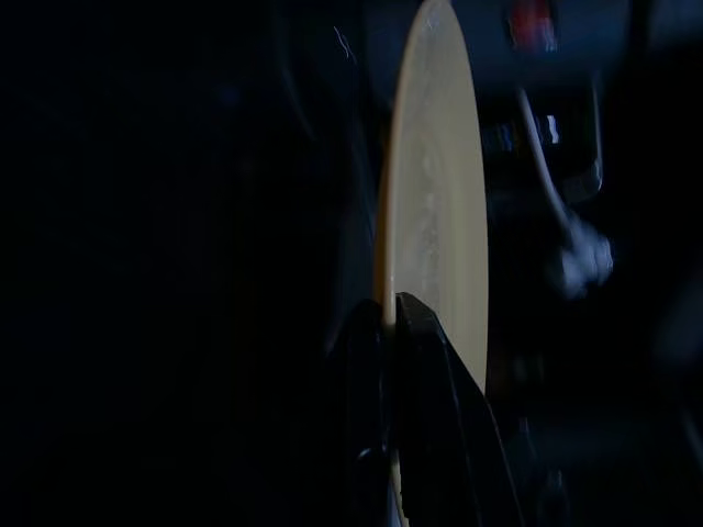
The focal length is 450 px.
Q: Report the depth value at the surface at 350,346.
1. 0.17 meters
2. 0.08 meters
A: 2
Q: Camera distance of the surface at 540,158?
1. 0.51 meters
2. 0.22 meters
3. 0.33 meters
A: 1
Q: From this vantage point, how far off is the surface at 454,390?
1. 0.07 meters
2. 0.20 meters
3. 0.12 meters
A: 1
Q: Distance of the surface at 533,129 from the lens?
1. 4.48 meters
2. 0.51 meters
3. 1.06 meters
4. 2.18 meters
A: 2
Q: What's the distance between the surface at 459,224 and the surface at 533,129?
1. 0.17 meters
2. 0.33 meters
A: 2
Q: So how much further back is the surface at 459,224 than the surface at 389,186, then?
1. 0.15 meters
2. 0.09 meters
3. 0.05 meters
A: 1
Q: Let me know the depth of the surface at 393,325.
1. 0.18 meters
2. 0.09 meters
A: 2
